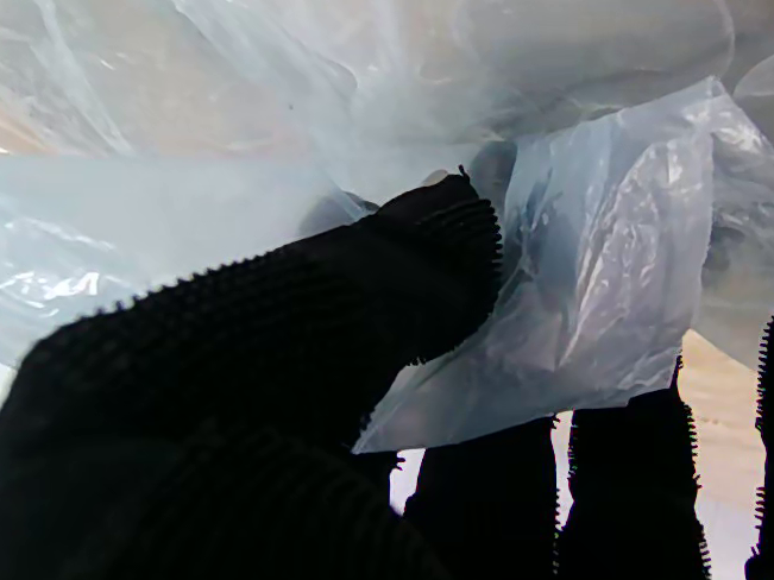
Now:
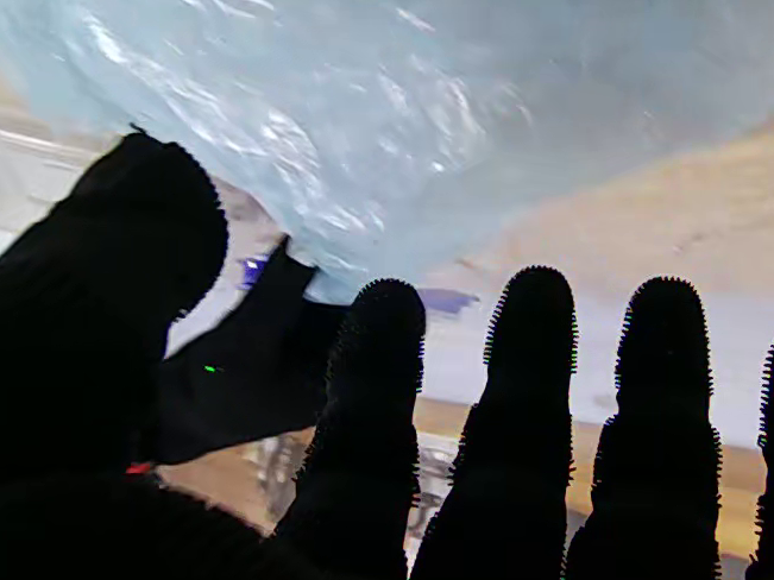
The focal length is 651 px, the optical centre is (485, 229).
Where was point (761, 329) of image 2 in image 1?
hidden
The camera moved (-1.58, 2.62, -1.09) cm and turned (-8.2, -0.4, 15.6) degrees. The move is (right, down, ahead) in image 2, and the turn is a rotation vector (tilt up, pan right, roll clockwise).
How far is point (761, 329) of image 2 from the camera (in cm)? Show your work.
In image 1: hidden, so can't triangulate
Estimated depth ≈ 52.2 cm
